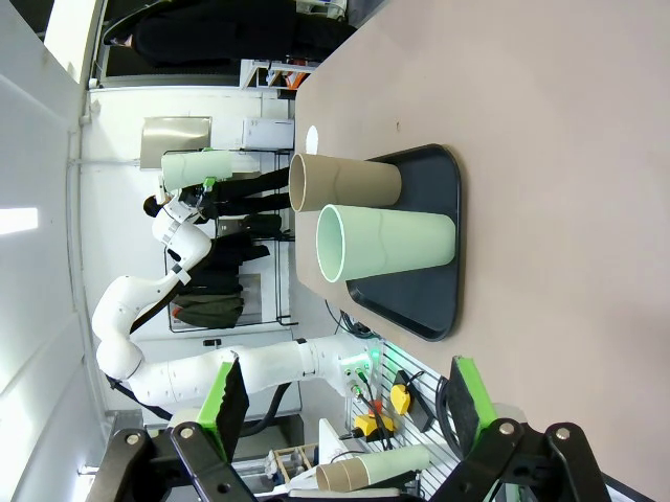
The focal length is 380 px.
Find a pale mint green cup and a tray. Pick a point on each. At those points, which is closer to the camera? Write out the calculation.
Pale mint green cup: at (361, 241), depth ~ 39.2 cm
Tray: at (417, 300), depth ~ 54.9 cm
Depths: 39.2 < 54.9
Closer: pale mint green cup
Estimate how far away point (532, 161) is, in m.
0.336
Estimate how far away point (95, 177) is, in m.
3.481
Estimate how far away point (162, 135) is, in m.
3.722
